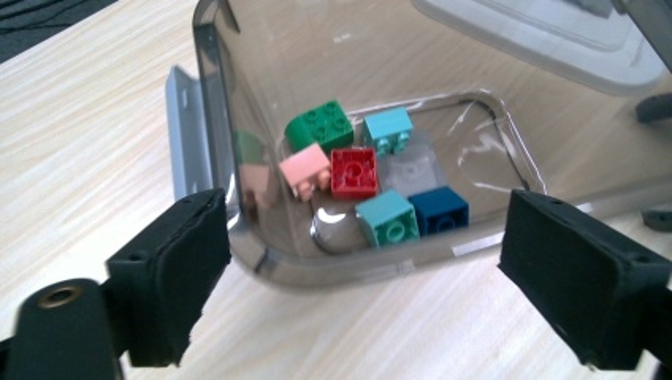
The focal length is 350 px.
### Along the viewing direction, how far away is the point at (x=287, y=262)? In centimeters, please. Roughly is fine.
around 12 centimeters

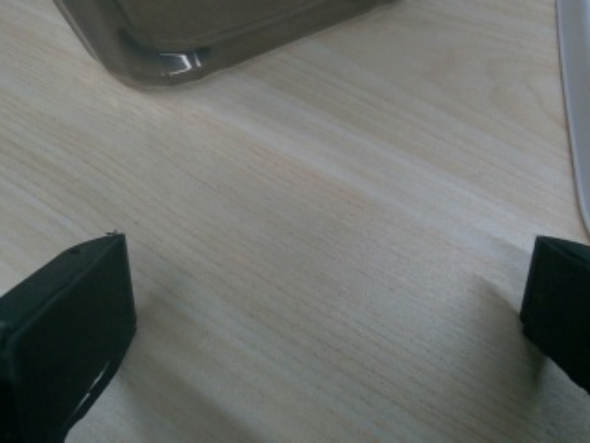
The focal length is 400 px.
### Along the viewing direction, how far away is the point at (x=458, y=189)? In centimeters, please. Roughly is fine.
around 11 centimeters

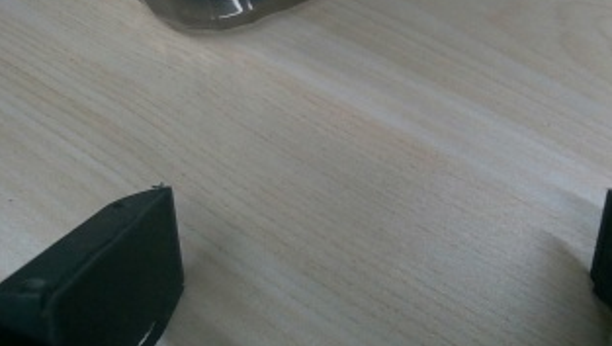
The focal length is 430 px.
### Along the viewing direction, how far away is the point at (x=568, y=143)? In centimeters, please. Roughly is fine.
around 11 centimeters

